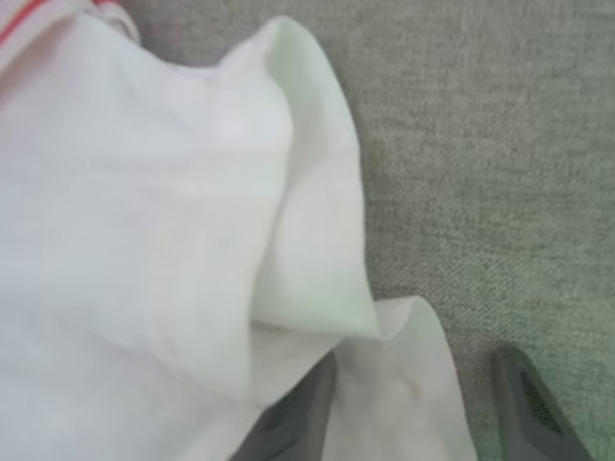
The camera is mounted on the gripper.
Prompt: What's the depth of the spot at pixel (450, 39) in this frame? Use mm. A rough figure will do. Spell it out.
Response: ninety-nine millimetres

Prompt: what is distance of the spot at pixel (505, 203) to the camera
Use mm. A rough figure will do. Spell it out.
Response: ninety-two millimetres

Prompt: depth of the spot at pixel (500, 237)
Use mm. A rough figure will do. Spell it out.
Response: ninety-two millimetres

